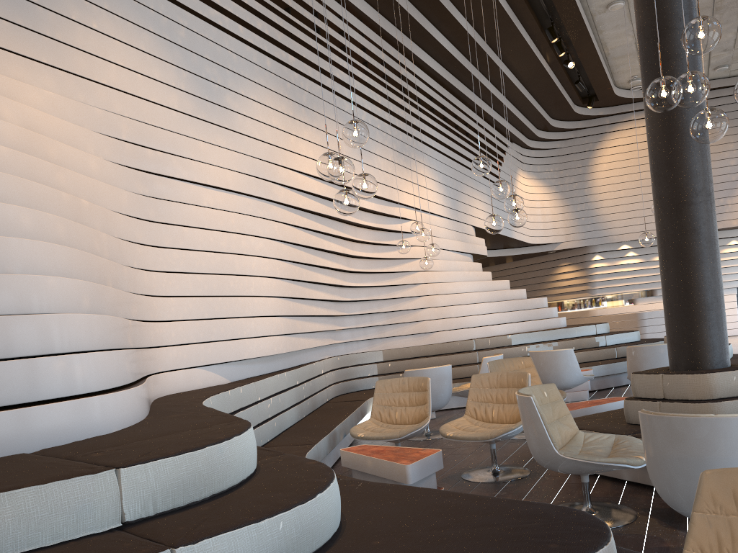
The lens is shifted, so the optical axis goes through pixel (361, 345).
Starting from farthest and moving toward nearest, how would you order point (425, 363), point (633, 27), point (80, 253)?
1. point (633, 27)
2. point (425, 363)
3. point (80, 253)

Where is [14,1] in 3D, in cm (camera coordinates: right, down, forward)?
(-205, -203, 375)

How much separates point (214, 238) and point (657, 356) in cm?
444

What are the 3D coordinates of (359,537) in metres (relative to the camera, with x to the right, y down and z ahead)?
(-0.01, 0.62, 2.06)

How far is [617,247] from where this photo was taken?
1599 cm

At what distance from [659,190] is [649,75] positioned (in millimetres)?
779

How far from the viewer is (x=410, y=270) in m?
9.07

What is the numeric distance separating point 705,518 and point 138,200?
3974 mm

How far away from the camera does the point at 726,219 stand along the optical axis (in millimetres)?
15114

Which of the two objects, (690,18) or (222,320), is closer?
(690,18)

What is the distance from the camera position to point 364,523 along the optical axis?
87.0 inches

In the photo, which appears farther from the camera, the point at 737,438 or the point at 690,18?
the point at 690,18

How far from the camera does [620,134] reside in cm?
1558

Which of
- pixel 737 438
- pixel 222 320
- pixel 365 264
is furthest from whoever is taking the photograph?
pixel 365 264

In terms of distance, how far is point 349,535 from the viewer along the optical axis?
210 cm

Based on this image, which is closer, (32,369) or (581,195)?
(32,369)

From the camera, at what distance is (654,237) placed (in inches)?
275

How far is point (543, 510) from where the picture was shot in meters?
2.14

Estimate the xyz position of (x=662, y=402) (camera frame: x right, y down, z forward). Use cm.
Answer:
(202, 39, 425)

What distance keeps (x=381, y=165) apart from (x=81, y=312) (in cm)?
579

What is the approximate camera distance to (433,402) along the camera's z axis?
6.65 m

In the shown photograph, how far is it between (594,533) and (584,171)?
1558 cm

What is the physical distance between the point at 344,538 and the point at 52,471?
2.97ft
